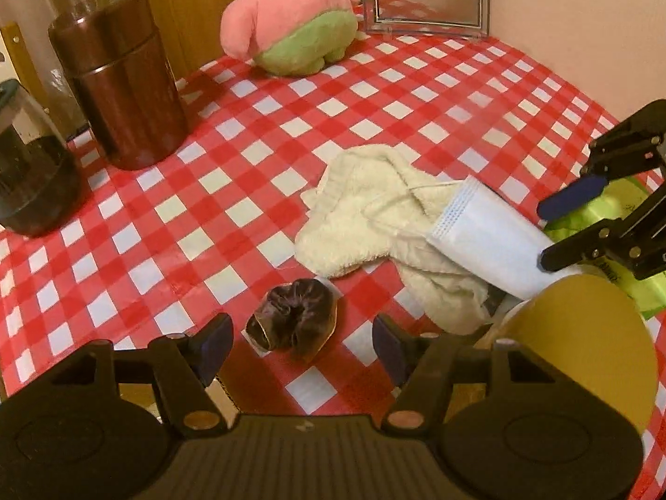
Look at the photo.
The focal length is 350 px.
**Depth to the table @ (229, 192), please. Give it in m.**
0.341 metres

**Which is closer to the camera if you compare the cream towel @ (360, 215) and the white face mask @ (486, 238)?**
the white face mask

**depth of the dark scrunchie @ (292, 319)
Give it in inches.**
9.2 inches

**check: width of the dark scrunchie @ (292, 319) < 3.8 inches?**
yes

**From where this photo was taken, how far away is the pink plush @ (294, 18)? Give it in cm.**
35.5 centimetres

